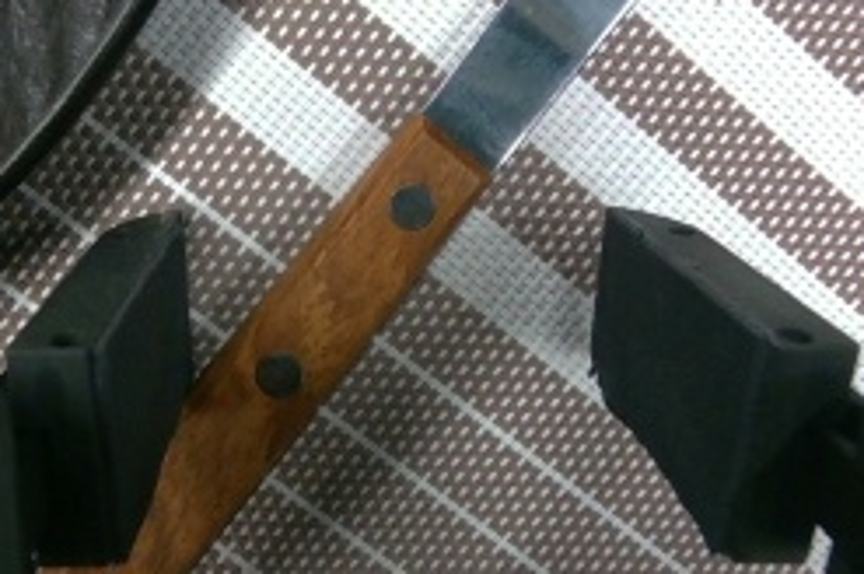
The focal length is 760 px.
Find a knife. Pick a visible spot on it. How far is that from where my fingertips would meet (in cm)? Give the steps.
Where the fingertips would meet: pixel (400, 260), depth ≈ 11.4 cm
Knife: pixel (281, 365), depth ≈ 10.1 cm
Ahead = object depth - fingertip depth = 10.1 - 11.4 = -1.3 cm
Right of the fingertips ≈ -1.7 cm
Down from the fingertips ≈ 1.3 cm
Total distance = sqrt(ahead^2 + right^2 + down^2) = sqrt((-1.3)^2 + (-1.7)^2 + 1.3^2) = 2.5 cm
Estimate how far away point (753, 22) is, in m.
0.108
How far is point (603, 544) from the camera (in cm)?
11.9
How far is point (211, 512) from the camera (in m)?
0.100
